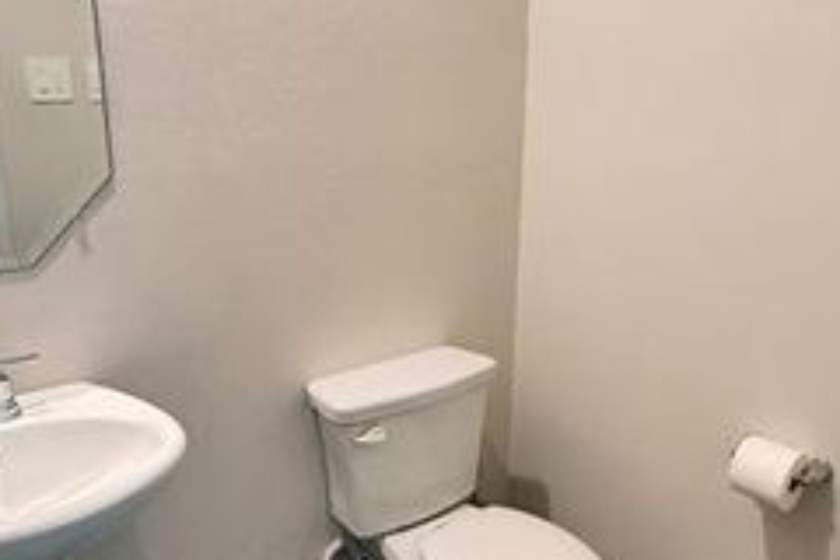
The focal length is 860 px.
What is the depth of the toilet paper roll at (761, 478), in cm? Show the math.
Edge pixels: (728, 461), (802, 492)
Real size ≈ 15.6 cm
Apparent size = sqrt((802 - 728)^2 + (492 - 461)^2) = 80 px
Depth = focal length * real size / apparent size = 860 * 15.6 / 80 = 167.7 cm
